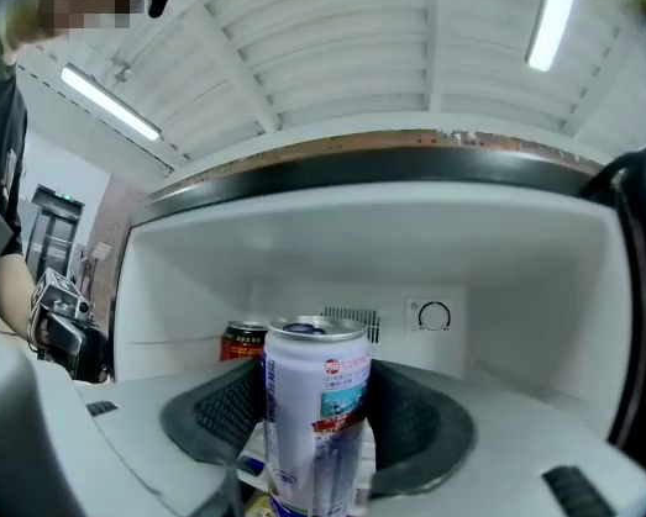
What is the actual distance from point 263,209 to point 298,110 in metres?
2.164

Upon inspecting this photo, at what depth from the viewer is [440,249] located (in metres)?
0.143

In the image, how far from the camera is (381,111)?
60.90 inches

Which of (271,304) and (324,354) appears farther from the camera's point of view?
(271,304)

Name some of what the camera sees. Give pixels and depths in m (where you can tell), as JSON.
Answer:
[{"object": "red can", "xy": [243, 341], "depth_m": 0.189}, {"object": "tall white-and-blue drink can", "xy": [318, 431]}]

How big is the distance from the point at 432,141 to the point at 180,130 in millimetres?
2784

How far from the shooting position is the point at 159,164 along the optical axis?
2190 millimetres

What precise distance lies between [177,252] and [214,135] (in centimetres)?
260.2

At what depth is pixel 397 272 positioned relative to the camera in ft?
0.680

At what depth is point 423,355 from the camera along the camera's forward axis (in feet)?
0.731

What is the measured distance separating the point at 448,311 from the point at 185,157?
11.109ft

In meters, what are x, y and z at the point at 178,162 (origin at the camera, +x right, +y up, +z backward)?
(-2.101, 1.435, -2.173)

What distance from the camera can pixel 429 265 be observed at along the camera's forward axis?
6.99 inches

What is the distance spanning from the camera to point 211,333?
0.760 feet

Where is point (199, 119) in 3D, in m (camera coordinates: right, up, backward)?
(-1.426, 1.644, -1.661)

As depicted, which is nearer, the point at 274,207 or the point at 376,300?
the point at 274,207

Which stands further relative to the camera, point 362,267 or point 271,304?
point 271,304

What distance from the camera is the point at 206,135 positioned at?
1903mm
